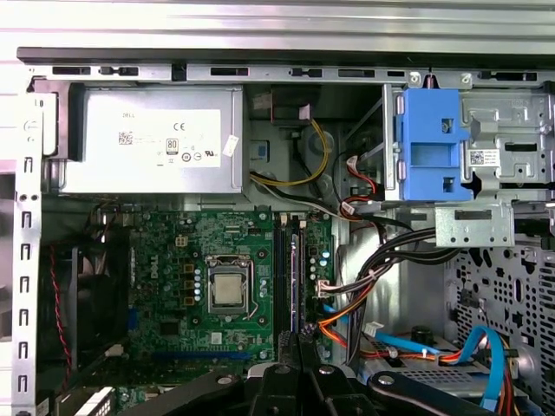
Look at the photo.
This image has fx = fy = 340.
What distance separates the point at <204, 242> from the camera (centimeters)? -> Roughly 39.2 cm.
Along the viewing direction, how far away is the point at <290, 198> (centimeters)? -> Roughly 39.3 cm.
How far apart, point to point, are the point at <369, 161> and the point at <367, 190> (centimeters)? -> Roughly 7.8 cm.
